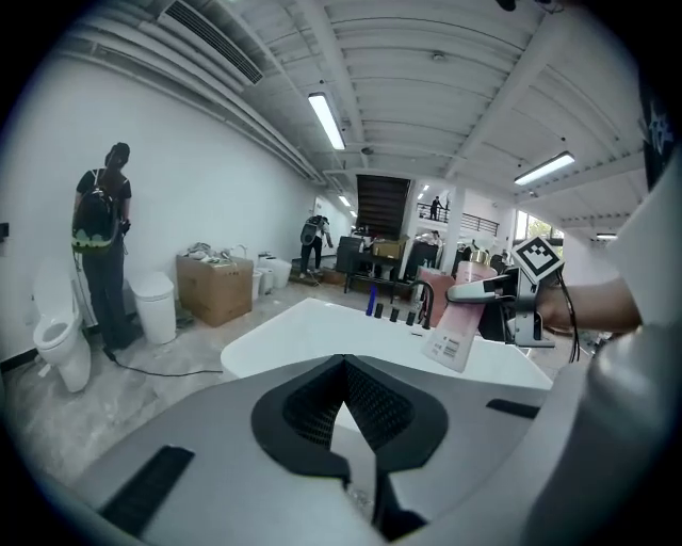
Q: camera to the bottle at (460, 319) distance pls
Give it in meters.
A: approx. 0.22 m
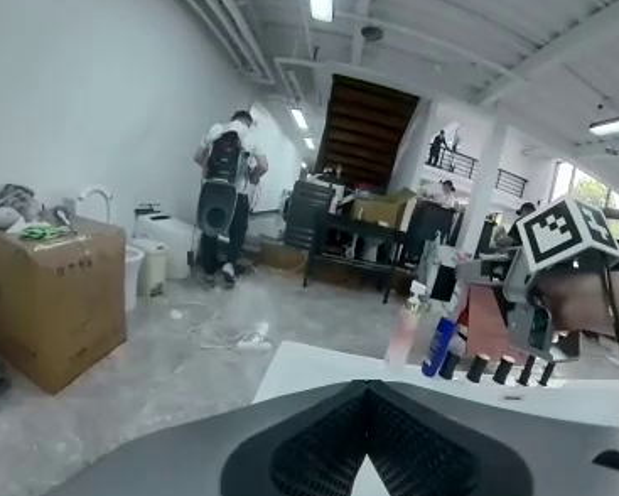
Q: camera to the spot at pixel (371, 328) distance pls
Give it in meters.
A: approx. 2.18 m
